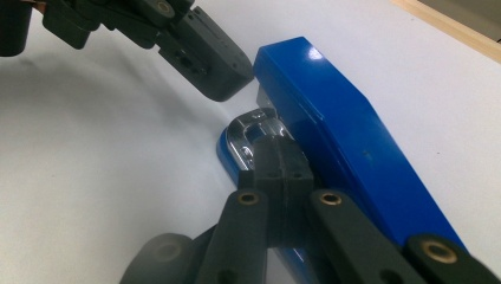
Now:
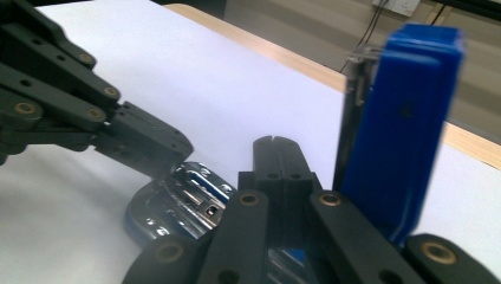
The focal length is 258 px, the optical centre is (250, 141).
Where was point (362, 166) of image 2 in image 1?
moved
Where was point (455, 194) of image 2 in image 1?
out of view
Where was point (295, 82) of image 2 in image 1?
[437, 41]
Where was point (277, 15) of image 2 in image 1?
out of view
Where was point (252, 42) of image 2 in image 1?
out of view
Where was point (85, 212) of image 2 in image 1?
[185, 126]
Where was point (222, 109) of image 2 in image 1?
[338, 57]
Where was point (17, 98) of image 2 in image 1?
out of view
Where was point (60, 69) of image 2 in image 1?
out of view
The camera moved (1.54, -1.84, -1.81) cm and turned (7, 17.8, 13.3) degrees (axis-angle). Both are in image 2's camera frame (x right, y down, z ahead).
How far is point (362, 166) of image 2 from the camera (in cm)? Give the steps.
Same point in image 1: it moved, so can't triangulate
Depth ~ 6.4 cm
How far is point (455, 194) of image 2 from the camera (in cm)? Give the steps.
Same point in image 1: out of view, so can't triangulate
Depth ~ 20.9 cm
